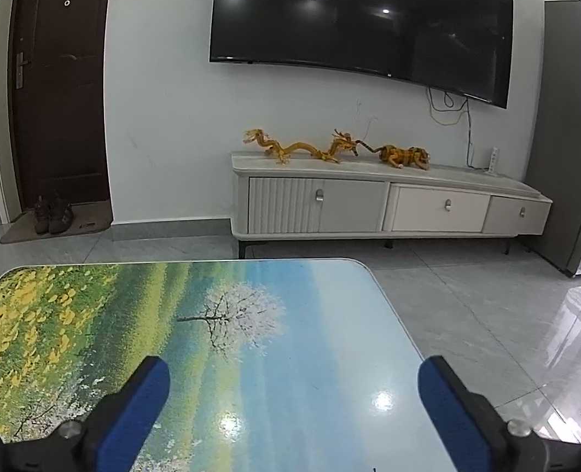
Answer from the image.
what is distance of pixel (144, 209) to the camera 1.52 m
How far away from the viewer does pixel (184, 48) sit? 1.23 m
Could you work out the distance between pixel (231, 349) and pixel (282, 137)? 1.30 m
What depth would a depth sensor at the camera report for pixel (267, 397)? 0.27 m
